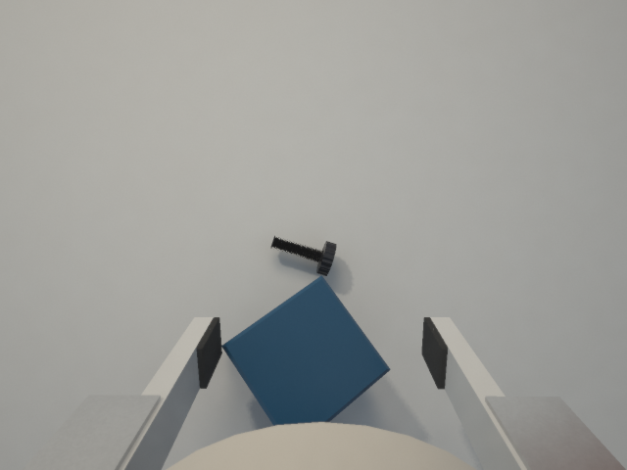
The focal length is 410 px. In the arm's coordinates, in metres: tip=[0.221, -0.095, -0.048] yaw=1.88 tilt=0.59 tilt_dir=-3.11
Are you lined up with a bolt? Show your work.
Bolt: pixel (310, 254)
Going straight down, the gripper lands at: (305, 342)
Gap right in the picture ≈ 0.001 m
Gap up in the picture ≈ 0.034 m
Picture right, in the arm's axes = (cos(yaw), sin(yaw)) = (cos(1.88), sin(1.88)) = (-0.304, 0.953)
Picture up, in the arm's axes = (-sin(yaw), cos(yaw)) = (-0.953, -0.304)
Move = gap right × picture right + gap up × picture up = 0.001 × (-0.304, 0.953) + 0.034 × (-0.953, -0.304) = (-0.033, -0.009) m
Goal = tip + move = (0.221, -0.095) + (-0.033, -0.009) = (0.188, -0.104) m
Distance to move = √((-0.033)² + (-0.009)²) = 0.034 m
Lined up (within 0.02 m)? 0.034 ≥ 0.02, so no
